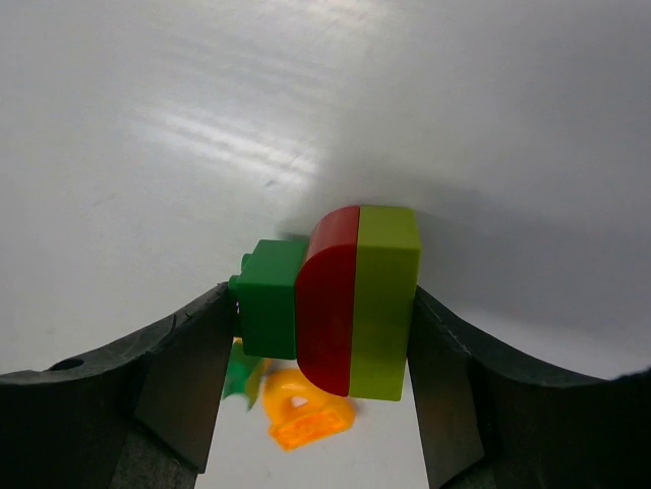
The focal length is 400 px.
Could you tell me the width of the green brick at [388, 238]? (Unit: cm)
1.8cm.

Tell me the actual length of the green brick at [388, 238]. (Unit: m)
0.067m.

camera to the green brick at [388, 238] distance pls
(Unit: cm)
12.1cm.

